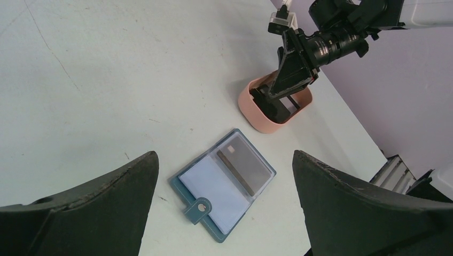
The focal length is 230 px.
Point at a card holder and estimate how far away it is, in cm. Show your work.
Position in the image: (220, 182)
Endpoints: (198, 156), (246, 212)
Size in pixels = sqrt((246 - 198)^2 + (212 - 156)^2) = 74 px
Actual size ≈ 10.3 cm
Depth = focal length * actual size / size in pixels = 230 * 10.3 / 74 = 32.0 cm
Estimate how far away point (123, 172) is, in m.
0.10
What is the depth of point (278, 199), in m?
0.38
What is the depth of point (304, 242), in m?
0.36
